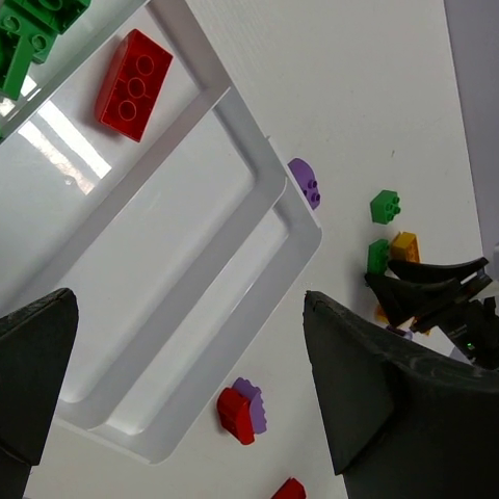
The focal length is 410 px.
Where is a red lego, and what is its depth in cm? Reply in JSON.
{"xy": [140, 62], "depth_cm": 26.8}
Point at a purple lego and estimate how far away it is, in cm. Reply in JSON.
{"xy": [242, 385], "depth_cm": 44.7}
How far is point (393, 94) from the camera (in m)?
0.490
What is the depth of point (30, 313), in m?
0.115
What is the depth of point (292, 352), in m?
0.507
